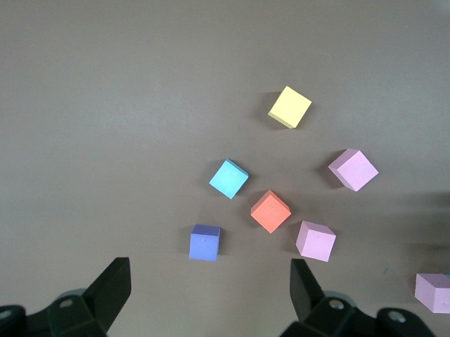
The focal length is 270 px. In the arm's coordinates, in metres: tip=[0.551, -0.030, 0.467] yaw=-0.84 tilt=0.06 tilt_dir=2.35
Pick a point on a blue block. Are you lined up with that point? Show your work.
Blue block: pixel (230, 177)
Where the gripper would land: (233, 183)
Offset right in the picture ≈ -0.008 m
Offset up in the picture ≈ 0.012 m
Picture right, in the arm's axes = (cos(yaw), sin(yaw)) = (cos(-0.84), sin(-0.84)) = (0.667, -0.745)
Picture up, in the arm's axes = (-sin(yaw), cos(yaw)) = (0.745, 0.667)
Move = offset right × picture right + offset up × picture up = -0.008 × (0.667, -0.745) + 0.012 × (0.745, 0.667) = (0.004, 0.014) m
New position = tip + move = (0.551, -0.030) + (0.004, 0.014) = (0.555, -0.016) m
Length of the move = √(0.004² + 0.014²) = 0.015 m
Lined up (within 0.02 m)? 0.015 < 0.02, so yes
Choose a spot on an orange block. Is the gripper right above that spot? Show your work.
Orange block: pixel (269, 210)
Where the gripper would land: (233, 183)
Offset right in the picture ≈ 0.075 m
Offset up in the picture ≈ -0.060 m
Picture right, in the arm's axes = (cos(yaw), sin(yaw)) = (cos(-0.84), sin(-0.84)) = (0.667, -0.745)
Picture up, in the arm's axes = (-sin(yaw), cos(yaw)) = (0.745, 0.667)
Move = offset right × picture right + offset up × picture up = 0.075 × (0.667, -0.745) + (-0.060) × (0.745, 0.667) = (0.005, -0.096) m
New position = tip + move = (0.551, -0.030) + (0.005, -0.096) = (0.556, -0.126) m
Length of the move = √(0.005² + (-0.096)²) = 0.096 m
Lined up (within 0.02 m)? 0.096 ≥ 0.02, so no
